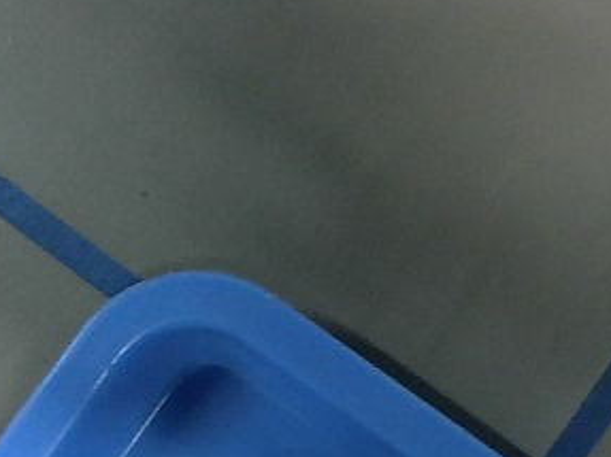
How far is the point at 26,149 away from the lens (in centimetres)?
29.4

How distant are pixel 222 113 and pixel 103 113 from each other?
1.37 inches

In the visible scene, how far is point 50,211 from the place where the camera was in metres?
0.291

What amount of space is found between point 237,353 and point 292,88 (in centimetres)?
8.3

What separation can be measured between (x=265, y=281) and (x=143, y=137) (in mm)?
56

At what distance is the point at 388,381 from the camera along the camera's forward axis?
0.250 metres

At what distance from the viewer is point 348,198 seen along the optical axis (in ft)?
0.953

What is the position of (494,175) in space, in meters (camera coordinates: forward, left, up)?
(0.291, -0.056, 0.016)

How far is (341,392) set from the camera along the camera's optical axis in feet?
0.819

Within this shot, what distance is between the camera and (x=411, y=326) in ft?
0.933

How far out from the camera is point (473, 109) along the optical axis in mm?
294

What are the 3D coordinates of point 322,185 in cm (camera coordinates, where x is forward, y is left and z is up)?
(29.1, -0.5, 1.2)

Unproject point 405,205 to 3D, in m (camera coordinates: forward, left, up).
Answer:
(0.290, -0.029, 0.007)

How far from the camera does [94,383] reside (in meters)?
0.252

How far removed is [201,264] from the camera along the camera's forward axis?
0.288m

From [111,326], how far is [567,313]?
0.425 feet

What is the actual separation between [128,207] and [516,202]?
0.114m

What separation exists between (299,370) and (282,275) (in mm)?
43
